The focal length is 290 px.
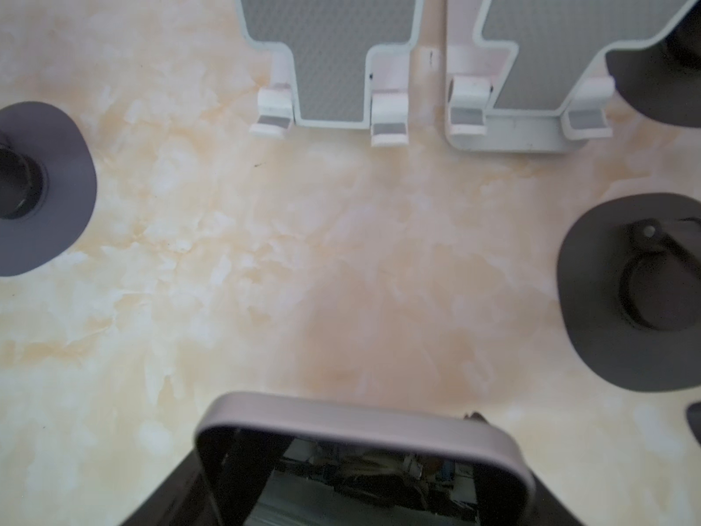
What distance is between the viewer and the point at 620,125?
0.466 ft

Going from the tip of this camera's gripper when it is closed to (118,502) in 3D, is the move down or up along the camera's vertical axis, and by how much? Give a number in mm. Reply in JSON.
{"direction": "down", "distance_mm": 55}

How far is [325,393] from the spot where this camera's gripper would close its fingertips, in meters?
0.044

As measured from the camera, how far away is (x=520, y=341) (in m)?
0.136

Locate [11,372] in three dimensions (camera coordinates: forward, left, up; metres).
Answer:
(0.144, 0.169, -0.051)

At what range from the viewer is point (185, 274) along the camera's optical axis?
145 mm

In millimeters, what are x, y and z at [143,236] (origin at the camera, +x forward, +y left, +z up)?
(148, 105, 12)

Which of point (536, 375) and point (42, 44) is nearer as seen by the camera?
point (536, 375)

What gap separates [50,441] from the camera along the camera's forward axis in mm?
141

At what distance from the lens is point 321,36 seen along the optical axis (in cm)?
10.8

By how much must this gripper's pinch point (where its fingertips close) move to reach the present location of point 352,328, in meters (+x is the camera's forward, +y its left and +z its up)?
(0.044, -0.001, 0.022)

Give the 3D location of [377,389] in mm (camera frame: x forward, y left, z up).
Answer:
(137, -12, -55)

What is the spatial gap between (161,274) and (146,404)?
59mm

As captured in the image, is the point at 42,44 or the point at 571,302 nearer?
the point at 571,302

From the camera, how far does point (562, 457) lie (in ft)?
0.430

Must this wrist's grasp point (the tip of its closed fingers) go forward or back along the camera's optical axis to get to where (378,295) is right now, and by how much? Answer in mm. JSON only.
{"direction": "forward", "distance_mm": 45}

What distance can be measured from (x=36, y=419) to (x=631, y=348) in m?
0.282

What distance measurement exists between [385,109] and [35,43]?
0.196 metres

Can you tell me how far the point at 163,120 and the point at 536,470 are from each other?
0.238 metres

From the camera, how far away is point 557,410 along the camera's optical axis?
133mm

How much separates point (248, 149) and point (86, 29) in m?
0.112

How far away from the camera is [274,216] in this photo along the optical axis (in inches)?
5.73

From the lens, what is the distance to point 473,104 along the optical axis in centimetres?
13.0

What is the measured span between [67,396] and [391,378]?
0.158 meters
